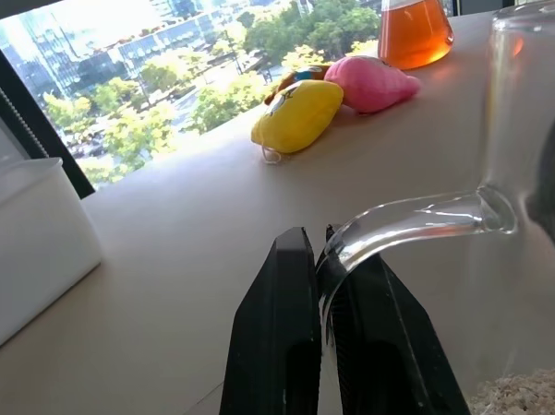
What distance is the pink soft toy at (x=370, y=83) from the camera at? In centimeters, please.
37.3 centimeters
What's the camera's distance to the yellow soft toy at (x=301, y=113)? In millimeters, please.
359 millimeters
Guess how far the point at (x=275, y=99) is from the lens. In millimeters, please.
374 millimeters
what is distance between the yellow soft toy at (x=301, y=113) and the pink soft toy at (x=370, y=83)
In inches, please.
3.1 inches
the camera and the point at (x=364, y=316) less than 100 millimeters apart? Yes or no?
yes
